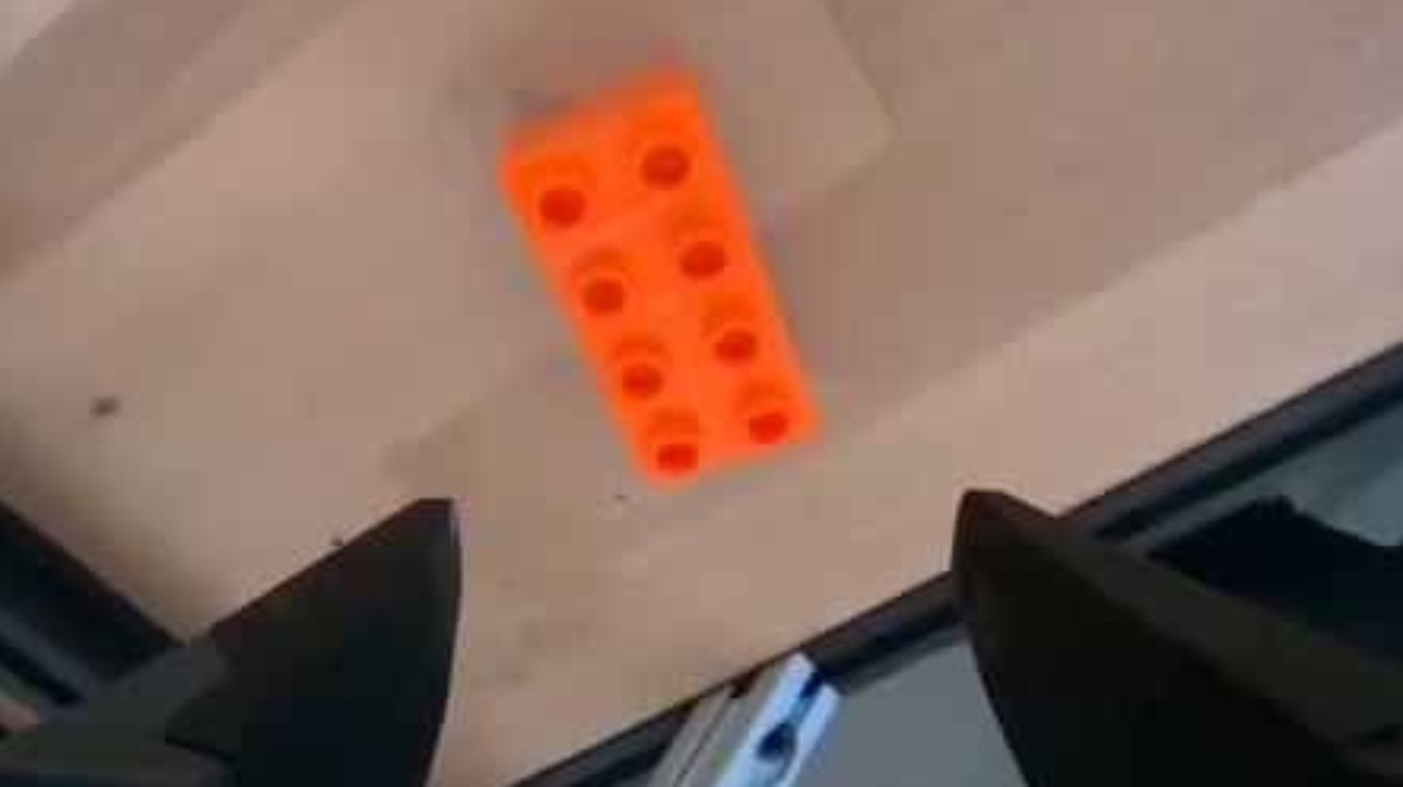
the orange-red block real width:
3.1 centimetres
the orange-red block span:
6.8 centimetres
